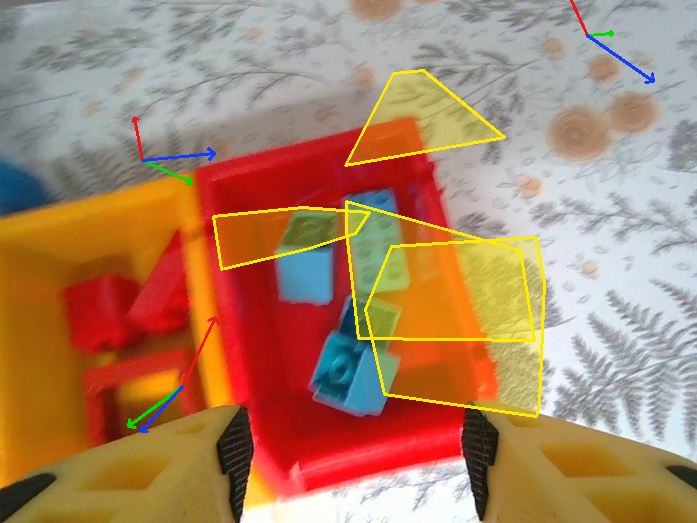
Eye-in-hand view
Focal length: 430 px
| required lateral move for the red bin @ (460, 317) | right |
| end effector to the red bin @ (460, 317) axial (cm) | 9.8 |
